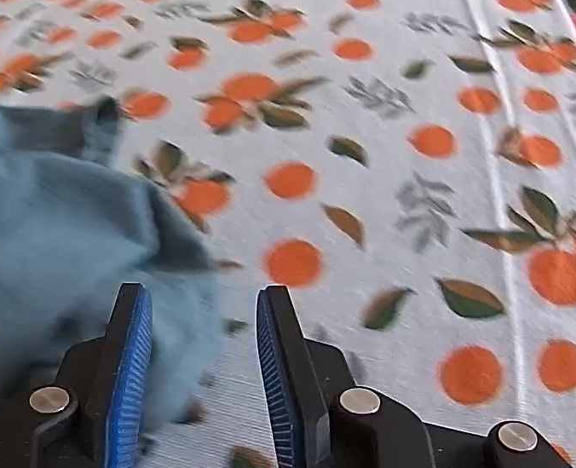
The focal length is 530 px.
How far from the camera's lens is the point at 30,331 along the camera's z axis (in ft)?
0.422

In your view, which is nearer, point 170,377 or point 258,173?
point 170,377

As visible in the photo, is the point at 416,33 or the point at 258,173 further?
the point at 416,33

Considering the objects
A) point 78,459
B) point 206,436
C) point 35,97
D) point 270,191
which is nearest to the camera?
point 78,459

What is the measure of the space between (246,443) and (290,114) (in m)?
0.143

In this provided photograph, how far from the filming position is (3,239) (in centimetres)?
14.8

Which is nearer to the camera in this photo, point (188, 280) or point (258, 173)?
point (188, 280)

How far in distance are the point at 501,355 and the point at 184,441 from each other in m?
0.100

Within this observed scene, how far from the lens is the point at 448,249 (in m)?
0.182

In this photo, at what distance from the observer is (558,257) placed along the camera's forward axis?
0.176 m

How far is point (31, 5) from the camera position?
1.126ft

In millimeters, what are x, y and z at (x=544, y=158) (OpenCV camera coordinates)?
(110, -29, 204)

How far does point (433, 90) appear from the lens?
234 millimetres

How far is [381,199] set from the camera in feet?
0.648

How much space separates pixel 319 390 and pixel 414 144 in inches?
5.92

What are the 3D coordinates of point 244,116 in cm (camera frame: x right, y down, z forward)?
(-1.9, -5.3, 23.4)

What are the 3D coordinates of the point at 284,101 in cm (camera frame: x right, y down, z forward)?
(-0.1, -6.0, 23.7)

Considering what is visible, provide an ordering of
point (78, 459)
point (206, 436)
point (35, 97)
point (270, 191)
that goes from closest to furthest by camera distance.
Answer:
point (78, 459), point (206, 436), point (270, 191), point (35, 97)

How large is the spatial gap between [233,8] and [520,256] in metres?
0.220

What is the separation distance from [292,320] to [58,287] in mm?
73

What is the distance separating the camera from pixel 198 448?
0.145 m

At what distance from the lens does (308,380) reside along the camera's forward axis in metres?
0.088
